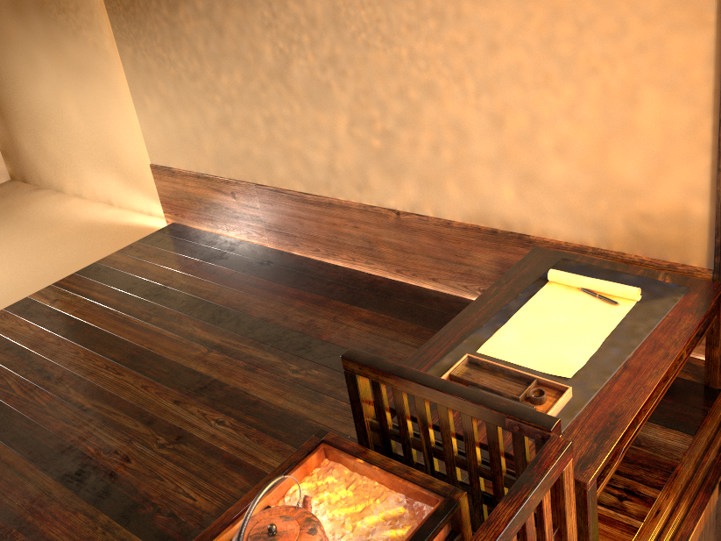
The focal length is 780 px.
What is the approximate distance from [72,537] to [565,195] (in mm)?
1754

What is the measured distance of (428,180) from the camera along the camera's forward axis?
2.82 meters

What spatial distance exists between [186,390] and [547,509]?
61.8 inches

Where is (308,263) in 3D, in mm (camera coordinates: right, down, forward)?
(-226, -32, 3418)

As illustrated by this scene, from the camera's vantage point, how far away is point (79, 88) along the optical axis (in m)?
4.22

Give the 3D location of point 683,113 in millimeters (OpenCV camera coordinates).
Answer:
(892, -432, 2089)

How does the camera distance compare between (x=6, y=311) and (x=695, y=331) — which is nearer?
(x=695, y=331)

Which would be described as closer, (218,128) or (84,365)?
(84,365)

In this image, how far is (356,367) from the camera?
1.82 m

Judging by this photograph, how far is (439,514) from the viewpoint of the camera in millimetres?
1629

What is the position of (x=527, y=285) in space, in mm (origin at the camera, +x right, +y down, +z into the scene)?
(499, 44, 2300)

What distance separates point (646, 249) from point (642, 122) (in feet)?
1.34

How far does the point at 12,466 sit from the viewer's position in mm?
2503

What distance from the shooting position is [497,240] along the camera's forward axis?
2722 millimetres

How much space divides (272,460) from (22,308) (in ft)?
5.68

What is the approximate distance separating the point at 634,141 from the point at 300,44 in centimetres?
134

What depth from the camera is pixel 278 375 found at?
2.70 m

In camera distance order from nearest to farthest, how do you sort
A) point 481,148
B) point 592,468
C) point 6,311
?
point 592,468 → point 481,148 → point 6,311

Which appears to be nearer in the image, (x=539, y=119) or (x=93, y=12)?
(x=539, y=119)

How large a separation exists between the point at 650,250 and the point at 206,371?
156 cm

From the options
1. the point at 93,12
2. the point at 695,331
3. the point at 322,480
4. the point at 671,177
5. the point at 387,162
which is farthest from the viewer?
the point at 93,12

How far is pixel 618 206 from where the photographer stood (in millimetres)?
2355

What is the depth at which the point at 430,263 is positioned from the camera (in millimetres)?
2992
